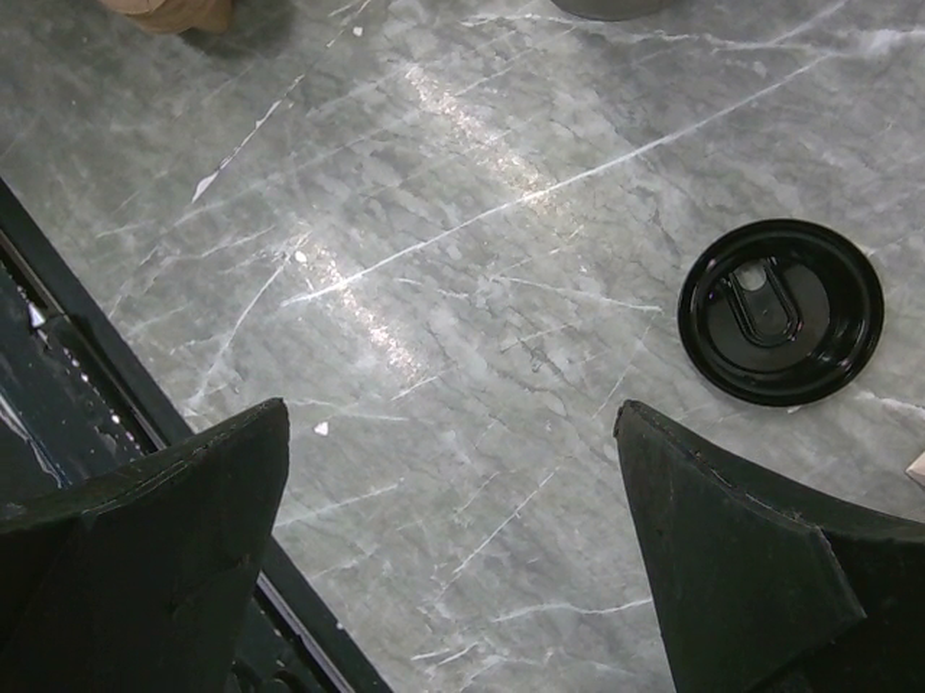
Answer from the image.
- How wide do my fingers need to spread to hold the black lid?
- 9.0 centimeters.
